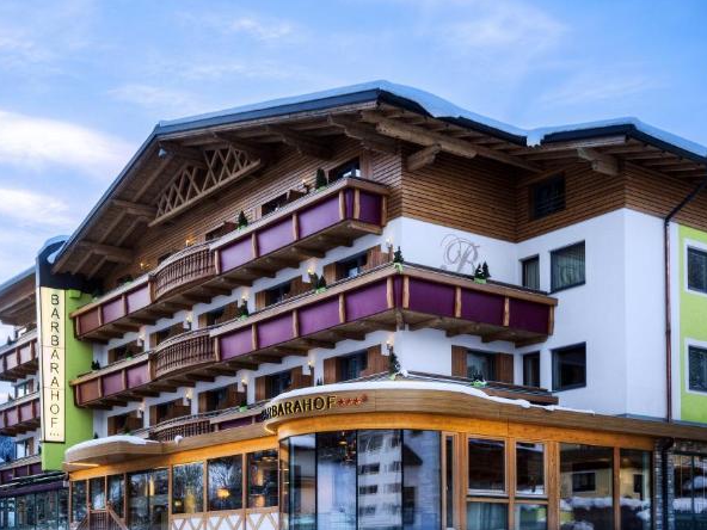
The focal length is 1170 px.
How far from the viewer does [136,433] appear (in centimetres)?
4758

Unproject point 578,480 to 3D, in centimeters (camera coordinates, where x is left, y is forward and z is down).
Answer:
(-605, 3164, 581)

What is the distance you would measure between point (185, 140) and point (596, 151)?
15.1 meters

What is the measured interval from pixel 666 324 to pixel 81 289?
94.5 feet

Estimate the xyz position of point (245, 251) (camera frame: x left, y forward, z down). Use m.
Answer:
(3.63, 39.05, -0.46)

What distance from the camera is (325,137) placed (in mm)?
37797

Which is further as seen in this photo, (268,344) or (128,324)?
(128,324)

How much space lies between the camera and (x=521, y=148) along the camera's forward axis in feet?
115

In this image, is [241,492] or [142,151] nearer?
[241,492]

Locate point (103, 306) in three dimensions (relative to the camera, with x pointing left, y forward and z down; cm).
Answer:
(1073, 4945, 176)

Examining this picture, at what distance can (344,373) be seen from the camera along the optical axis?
37.0 metres

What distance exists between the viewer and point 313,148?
37.5m

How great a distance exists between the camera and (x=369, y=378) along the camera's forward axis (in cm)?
3428

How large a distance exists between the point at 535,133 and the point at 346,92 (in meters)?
5.77

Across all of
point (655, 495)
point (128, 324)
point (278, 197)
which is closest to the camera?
point (655, 495)

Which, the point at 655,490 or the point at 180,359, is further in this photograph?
the point at 180,359

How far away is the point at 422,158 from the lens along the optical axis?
3418 cm

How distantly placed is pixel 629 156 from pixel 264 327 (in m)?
12.4

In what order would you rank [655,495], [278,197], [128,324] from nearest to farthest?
[655,495]
[278,197]
[128,324]

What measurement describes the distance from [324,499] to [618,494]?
8.77 metres

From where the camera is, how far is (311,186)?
1494 inches

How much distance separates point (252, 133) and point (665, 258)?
13.6 m

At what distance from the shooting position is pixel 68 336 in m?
52.3
